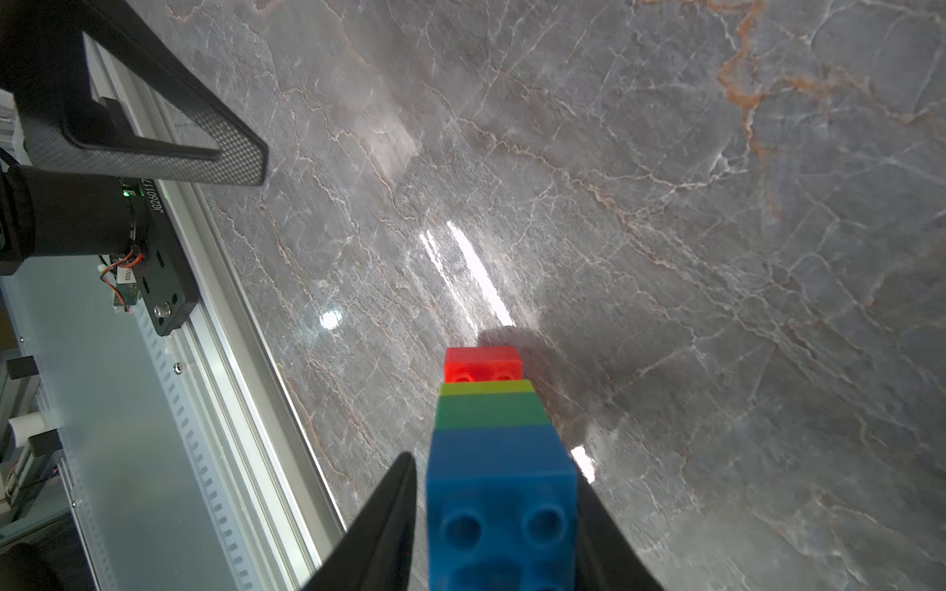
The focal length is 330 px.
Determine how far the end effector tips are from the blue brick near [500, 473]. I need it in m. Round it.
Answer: The fingertips are 0.03 m from the blue brick near [500, 473].
